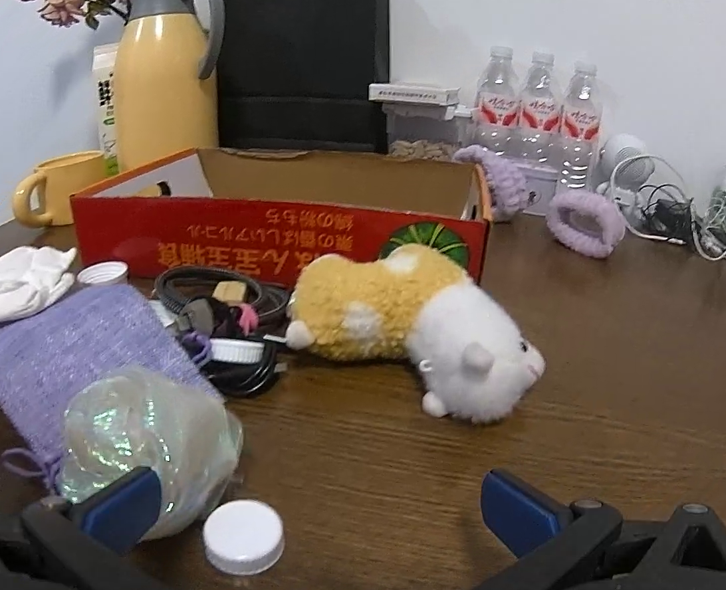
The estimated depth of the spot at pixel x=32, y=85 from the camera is 822 mm.
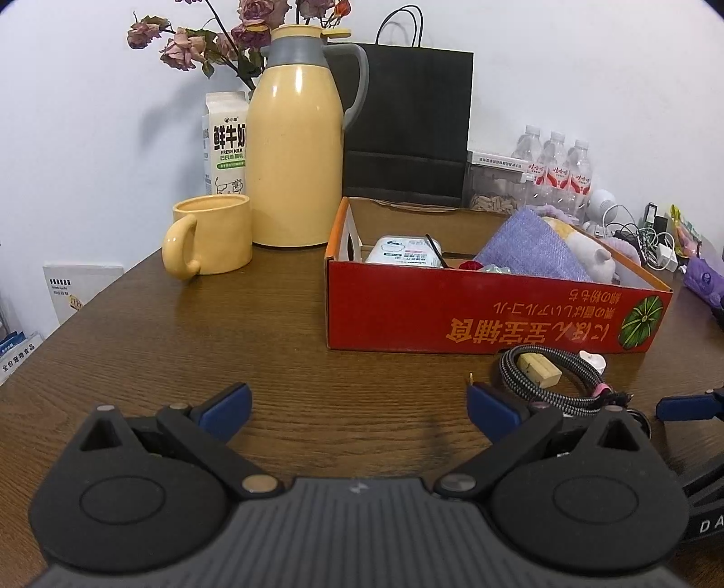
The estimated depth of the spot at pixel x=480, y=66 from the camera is 515 mm.
